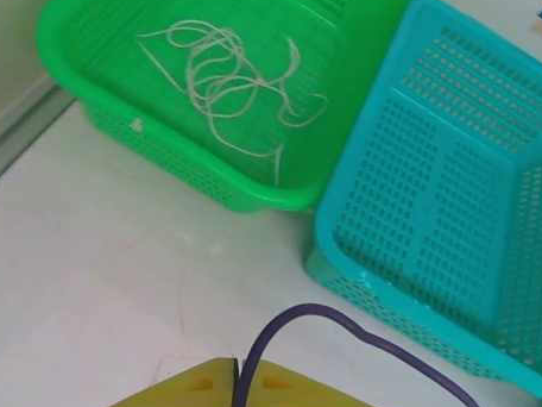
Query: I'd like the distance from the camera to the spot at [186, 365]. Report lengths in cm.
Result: 35.6 centimetres
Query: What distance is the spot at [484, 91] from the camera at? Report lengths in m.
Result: 0.548 metres
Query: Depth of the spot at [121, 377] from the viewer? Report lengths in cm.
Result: 33.5 centimetres
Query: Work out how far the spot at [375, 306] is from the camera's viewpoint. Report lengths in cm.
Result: 38.8 centimetres
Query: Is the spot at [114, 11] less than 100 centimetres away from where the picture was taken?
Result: yes
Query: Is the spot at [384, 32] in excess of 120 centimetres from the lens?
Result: no
